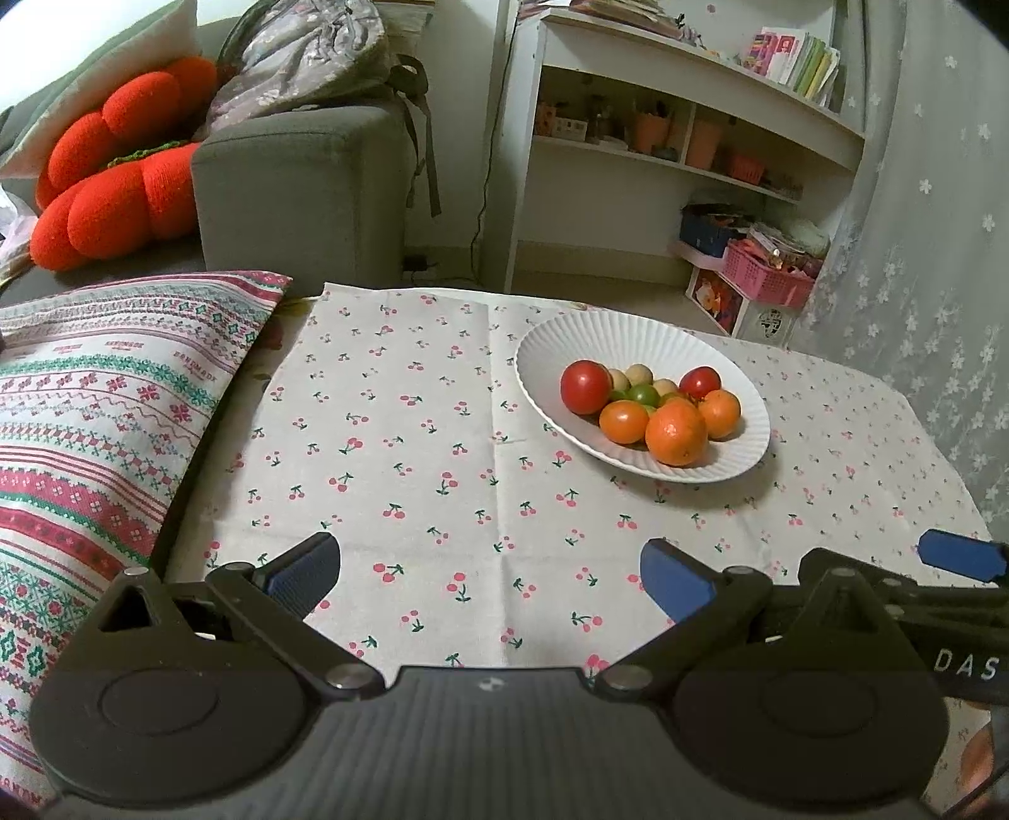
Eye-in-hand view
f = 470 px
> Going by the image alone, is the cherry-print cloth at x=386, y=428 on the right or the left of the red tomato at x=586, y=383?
Left
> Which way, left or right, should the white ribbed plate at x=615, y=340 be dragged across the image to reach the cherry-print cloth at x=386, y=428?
Left
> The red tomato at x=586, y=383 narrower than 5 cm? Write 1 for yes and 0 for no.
1
